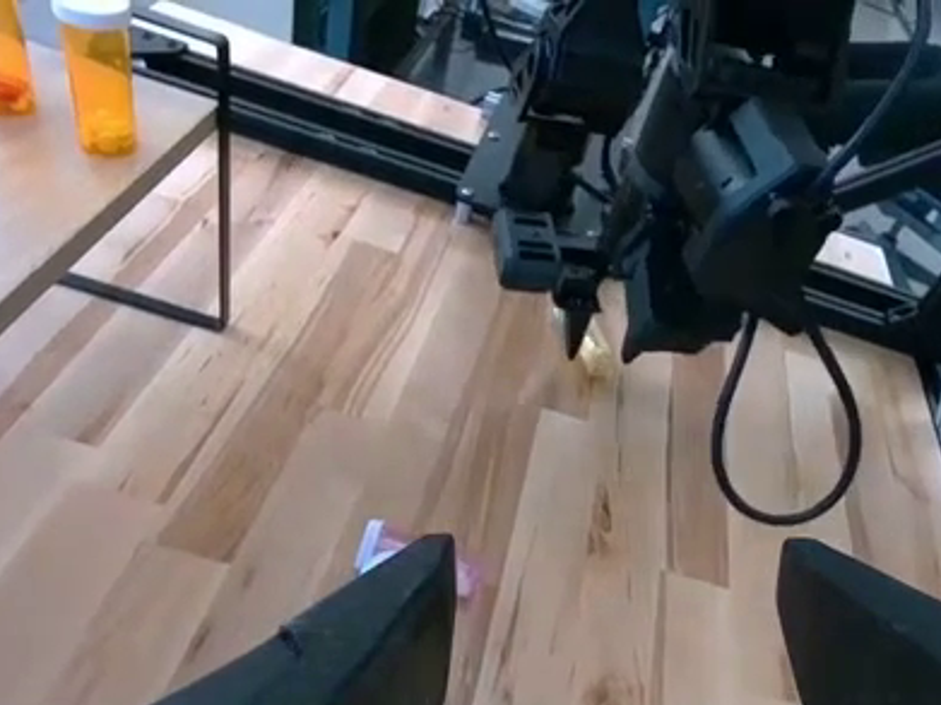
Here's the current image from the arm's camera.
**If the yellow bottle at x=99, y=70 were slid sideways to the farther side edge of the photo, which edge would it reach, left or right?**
right

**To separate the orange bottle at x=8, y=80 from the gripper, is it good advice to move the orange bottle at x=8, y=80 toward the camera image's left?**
yes

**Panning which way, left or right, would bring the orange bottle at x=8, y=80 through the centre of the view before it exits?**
left

